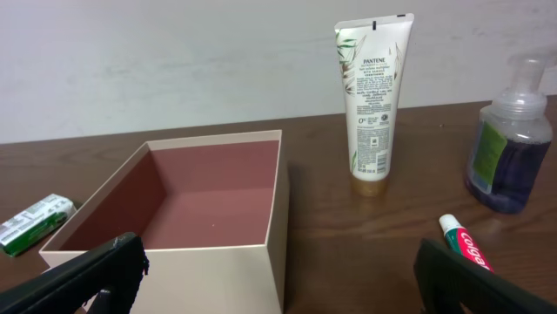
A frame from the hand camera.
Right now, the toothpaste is 250mm from the gripper tips.
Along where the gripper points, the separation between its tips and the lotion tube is 236mm.
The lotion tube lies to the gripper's right.
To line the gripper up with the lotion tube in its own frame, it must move 2mm up.
